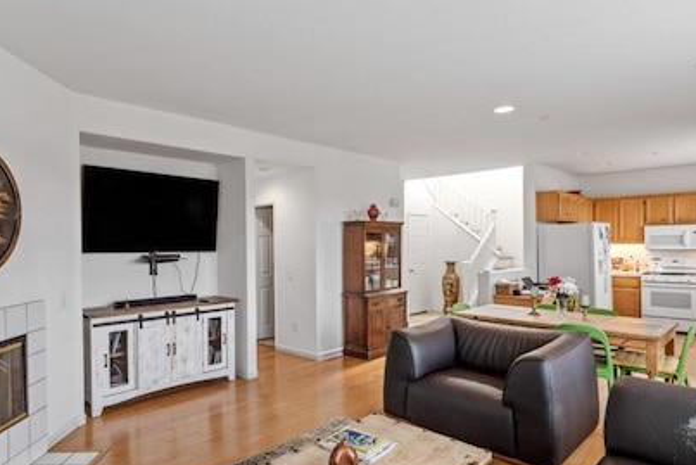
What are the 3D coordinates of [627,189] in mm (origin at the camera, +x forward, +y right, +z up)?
(8060, 4633, 707)

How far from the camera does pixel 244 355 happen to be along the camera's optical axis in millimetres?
4544

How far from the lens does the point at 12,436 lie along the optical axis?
2.55 metres

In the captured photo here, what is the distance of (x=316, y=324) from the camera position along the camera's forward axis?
17.4ft

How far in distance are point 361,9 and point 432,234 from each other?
7190 mm

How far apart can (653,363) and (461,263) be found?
5.30 m

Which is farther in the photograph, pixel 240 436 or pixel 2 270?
pixel 240 436

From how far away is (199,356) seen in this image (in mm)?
4155

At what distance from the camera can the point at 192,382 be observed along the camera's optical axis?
4223 mm

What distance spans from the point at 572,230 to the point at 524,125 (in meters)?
2.87

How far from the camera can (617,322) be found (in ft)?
12.9

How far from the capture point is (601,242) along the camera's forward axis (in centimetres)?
686

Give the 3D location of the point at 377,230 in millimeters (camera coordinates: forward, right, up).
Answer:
(5683, 330, 13)

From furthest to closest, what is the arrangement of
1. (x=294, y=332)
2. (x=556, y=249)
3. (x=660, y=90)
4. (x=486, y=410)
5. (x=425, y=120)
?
(x=556, y=249) → (x=294, y=332) → (x=425, y=120) → (x=660, y=90) → (x=486, y=410)

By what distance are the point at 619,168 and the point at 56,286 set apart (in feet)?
26.4

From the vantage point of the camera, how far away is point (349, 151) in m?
5.70

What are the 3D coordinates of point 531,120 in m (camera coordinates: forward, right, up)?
(4.40, 1.67, 1.03)

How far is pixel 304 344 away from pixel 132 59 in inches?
147

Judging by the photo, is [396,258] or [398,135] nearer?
[398,135]

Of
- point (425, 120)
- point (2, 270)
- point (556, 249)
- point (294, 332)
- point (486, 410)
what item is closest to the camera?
point (2, 270)

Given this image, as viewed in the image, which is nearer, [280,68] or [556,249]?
[280,68]

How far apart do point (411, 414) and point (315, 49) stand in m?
2.54

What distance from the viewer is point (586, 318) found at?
4.10m
